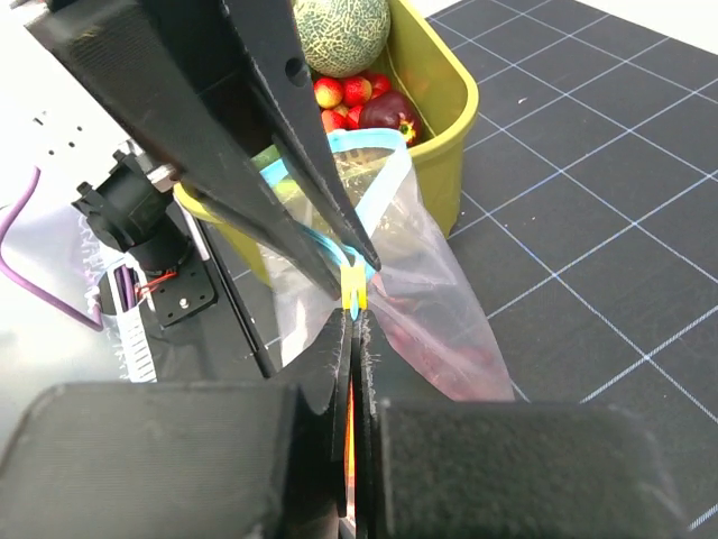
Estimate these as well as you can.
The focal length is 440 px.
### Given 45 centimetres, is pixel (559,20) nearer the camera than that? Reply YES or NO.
NO.

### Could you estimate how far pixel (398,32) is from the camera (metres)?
0.511 metres.

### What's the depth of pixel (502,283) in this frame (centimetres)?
44.7 centimetres.

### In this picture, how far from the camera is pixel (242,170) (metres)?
0.145 metres.

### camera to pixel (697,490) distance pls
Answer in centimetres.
31.9 centimetres.

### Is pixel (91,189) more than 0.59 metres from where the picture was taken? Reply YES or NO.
NO.

